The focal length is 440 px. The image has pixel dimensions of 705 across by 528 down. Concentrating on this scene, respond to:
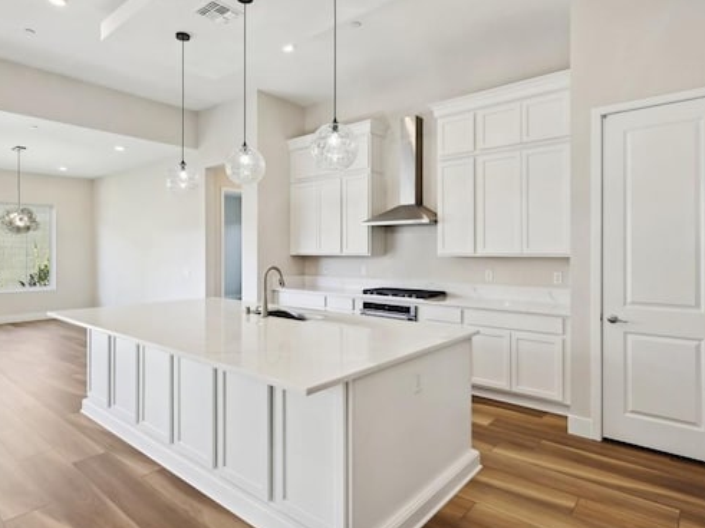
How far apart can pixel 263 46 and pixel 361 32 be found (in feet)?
2.99

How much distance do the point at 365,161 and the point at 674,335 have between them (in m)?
3.23

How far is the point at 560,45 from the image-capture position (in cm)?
393

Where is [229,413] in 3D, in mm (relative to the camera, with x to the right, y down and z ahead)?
(-650, 785, 2274)

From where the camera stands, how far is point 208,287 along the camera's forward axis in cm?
620

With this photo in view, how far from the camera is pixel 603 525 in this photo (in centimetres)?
213

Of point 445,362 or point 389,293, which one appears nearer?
point 445,362

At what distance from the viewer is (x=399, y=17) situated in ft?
12.1

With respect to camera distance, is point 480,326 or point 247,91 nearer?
point 480,326

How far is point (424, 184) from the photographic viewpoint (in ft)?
15.7

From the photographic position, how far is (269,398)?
2068 millimetres

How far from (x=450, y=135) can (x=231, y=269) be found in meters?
4.49

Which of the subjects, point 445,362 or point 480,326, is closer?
point 445,362

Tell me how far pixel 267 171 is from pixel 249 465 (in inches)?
154

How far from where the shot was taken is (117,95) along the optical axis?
17.4 feet

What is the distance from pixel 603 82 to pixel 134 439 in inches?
158

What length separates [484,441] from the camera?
306cm

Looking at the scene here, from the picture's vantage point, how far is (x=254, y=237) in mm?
5307

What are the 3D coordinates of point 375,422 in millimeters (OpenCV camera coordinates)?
(97, 690, 1918)

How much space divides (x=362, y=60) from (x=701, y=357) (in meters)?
3.77

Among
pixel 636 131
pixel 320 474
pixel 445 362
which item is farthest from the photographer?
pixel 636 131

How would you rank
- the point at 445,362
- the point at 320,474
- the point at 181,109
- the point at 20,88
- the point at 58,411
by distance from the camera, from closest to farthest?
the point at 320,474
the point at 445,362
the point at 58,411
the point at 20,88
the point at 181,109

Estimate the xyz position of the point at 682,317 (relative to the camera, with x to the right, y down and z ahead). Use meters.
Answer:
(2.04, 0.33, 2.78)
